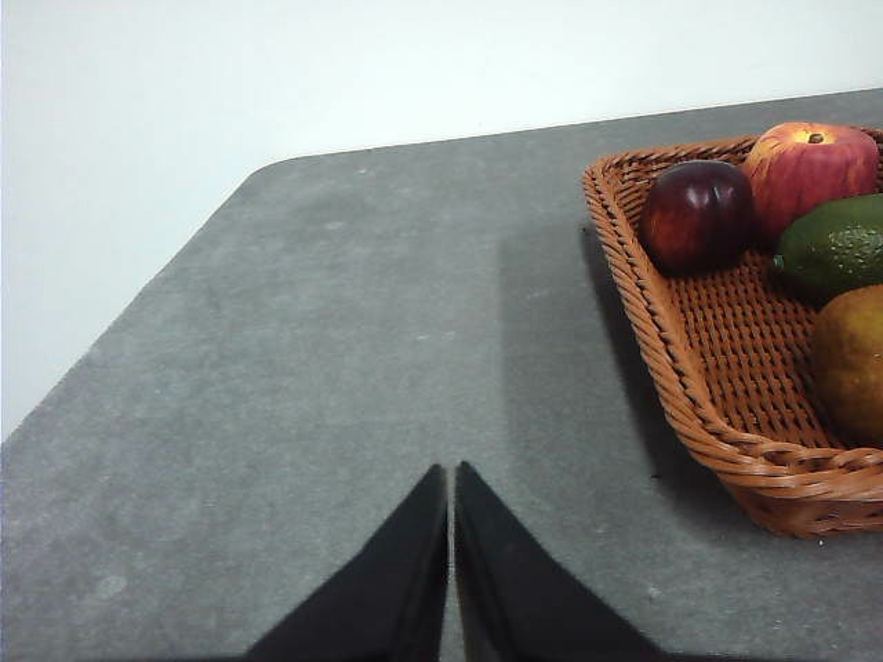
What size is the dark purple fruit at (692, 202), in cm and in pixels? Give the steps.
Actual size ≈ 6.3 cm
Opposite edges: (687, 162), (703, 273)
Size in pixels = √((703 − 687)² + (273 − 162)²) = 112 px
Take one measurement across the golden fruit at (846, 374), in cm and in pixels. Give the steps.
Actual size ≈ 5.7 cm
Opposite edges: (846, 293), (846, 436)
Size in pixels = 436 − 293 = 143 px
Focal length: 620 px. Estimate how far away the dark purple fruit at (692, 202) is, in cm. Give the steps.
Depth = focal length × actual size / size in pixels = 620 × 6.3 / 112 = 34.9 cm
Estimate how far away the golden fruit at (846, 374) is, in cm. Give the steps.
Depth = focal length × actual size / size in pixels = 620 × 5.7 / 143 = 24.7 cm
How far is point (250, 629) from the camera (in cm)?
23.0
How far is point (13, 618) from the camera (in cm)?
24.6
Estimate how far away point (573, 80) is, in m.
0.666
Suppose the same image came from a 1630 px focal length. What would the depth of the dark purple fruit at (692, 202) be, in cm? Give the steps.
Depth = focal length × actual size / size in pixels = 1630 × 6.3 / 112 = 91.7 cm
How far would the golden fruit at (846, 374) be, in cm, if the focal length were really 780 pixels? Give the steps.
Depth = focal length × actual size / size in pixels = 780 × 5.7 / 143 = 31.1 cm
